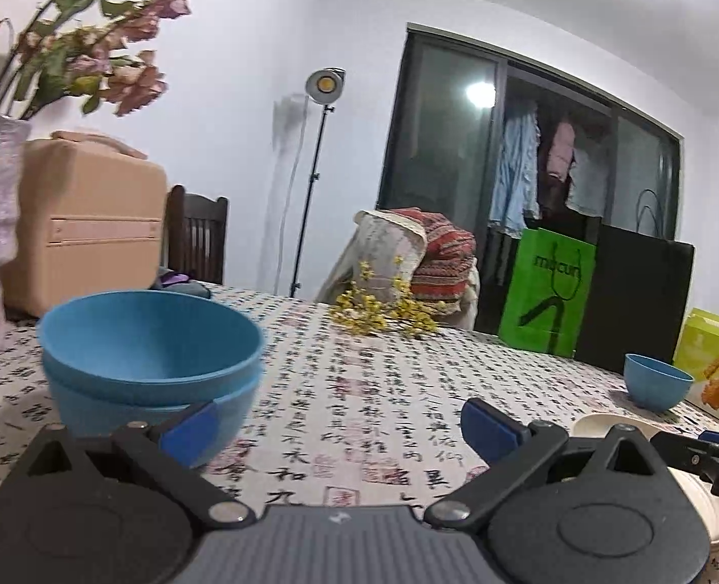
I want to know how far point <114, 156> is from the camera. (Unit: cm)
44.6 cm.
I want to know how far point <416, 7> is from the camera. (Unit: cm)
200.8 cm.
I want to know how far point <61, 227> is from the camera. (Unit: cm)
36.7 cm.
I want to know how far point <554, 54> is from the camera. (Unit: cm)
205.7 cm.
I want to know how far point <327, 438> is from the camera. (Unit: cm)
30.3 cm.
